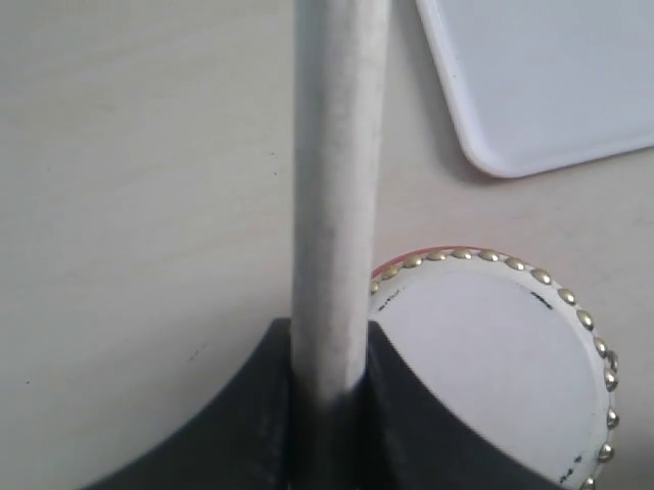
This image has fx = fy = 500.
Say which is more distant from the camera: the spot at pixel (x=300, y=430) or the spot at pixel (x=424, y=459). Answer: The spot at pixel (x=300, y=430)
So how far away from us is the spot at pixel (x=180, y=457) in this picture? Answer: 6cm
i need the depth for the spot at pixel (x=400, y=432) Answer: 7cm
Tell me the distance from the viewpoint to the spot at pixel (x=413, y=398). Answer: 8cm
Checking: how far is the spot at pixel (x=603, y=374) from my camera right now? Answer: 18cm
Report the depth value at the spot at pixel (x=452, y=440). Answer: 7cm
